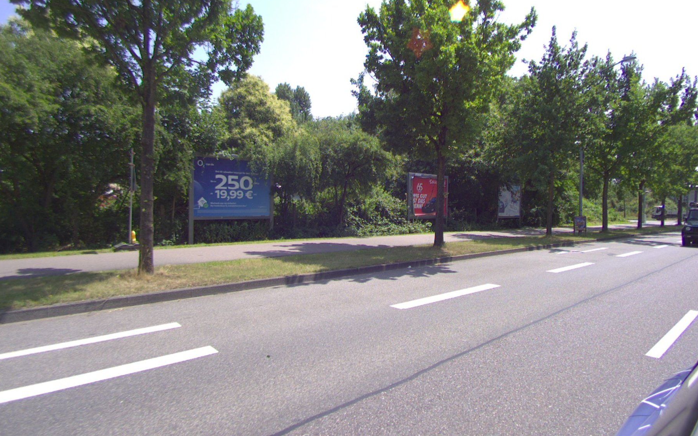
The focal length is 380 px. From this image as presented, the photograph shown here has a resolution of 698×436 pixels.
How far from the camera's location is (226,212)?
17213 millimetres

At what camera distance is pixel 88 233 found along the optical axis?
1433 centimetres

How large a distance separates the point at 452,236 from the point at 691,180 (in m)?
37.3

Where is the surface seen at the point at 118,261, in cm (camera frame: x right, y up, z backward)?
(-572, -103, -950)

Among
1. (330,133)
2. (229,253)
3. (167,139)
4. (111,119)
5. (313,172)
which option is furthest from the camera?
(330,133)

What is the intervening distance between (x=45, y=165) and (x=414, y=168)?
71.4 feet

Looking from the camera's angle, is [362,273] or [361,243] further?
[361,243]

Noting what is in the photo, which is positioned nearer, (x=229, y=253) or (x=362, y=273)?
(x=362, y=273)

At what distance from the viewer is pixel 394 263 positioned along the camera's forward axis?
1026cm

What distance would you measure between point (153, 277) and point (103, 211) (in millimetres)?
10364

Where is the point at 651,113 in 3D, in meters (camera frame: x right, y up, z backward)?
(18.69, 6.21, -23.82)

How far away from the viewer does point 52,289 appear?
6.29 m

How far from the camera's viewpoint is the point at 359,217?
22.1 m

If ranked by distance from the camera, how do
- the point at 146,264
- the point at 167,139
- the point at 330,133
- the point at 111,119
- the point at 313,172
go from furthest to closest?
the point at 330,133
the point at 313,172
the point at 167,139
the point at 111,119
the point at 146,264

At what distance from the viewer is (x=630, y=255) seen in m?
13.7

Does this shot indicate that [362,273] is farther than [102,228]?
No

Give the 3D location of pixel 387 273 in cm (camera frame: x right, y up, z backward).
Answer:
(92, -129, -930)

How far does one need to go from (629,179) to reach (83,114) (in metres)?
33.8

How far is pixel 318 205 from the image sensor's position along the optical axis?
2231cm

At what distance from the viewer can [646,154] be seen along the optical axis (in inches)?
1097

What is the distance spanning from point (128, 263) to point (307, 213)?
12042 mm

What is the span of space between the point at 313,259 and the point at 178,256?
3.66m

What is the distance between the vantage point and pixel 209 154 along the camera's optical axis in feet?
54.6
